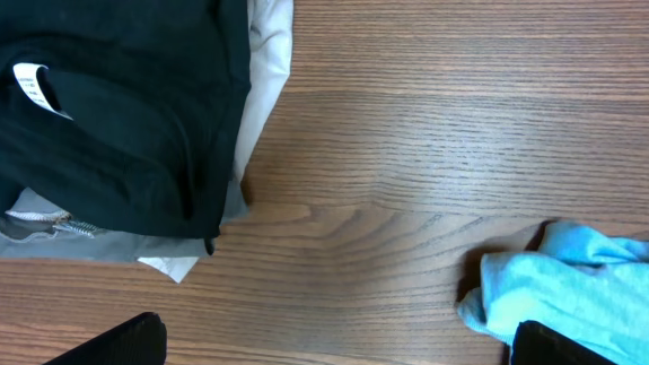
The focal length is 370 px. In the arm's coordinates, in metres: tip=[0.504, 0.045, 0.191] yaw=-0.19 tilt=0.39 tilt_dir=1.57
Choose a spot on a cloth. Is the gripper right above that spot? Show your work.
Cloth: pixel (604, 287)
Where the gripper would land: (358, 230)
Offset right in the image ≈ 0.171 m
Offset up in the image ≈ -0.032 m
Image right, in the arm's axes = (cos(yaw), sin(yaw)) = (cos(-0.19), sin(-0.19)) = (0.982, -0.189)
Image up, in the arm's axes = (-sin(yaw), cos(yaw)) = (0.189, 0.982)
Move = offset right × image right + offset up × image up = 0.171 × (0.982, -0.189) + (-0.032) × (0.189, 0.982) = (0.162, -0.064) m
Target = tip + move = (0.504, 0.045) + (0.162, -0.064) = (0.666, -0.019) m
Distance to move = √(0.162² + (-0.064)²) = 0.174 m
Lined up (within 0.02 m)? 0.174 ≥ 0.02, so no
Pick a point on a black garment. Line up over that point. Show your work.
Black garment: pixel (145, 58)
Where the gripper would land: (358, 230)
Offset right in the image ≈ -0.111 m
Offset up in the image ≈ 0.102 m
Image right, in the arm's axes = (cos(yaw), sin(yaw)) = (cos(-0.19), sin(-0.19)) = (0.982, -0.189)
Image up, in the arm's axes = (-sin(yaw), cos(yaw)) = (0.189, 0.982)
Move = offset right × image right + offset up × image up = -0.111 × (0.982, -0.189) + 0.102 × (0.189, 0.982) = (-0.090, 0.121) m
Target = tip + move = (0.504, 0.045) + (-0.090, 0.121) = (0.414, 0.166) m
Distance to move = √((-0.090)² + 0.121²) = 0.151 m
Lined up already (within 0.02 m)? 0.151 ≥ 0.02, so no
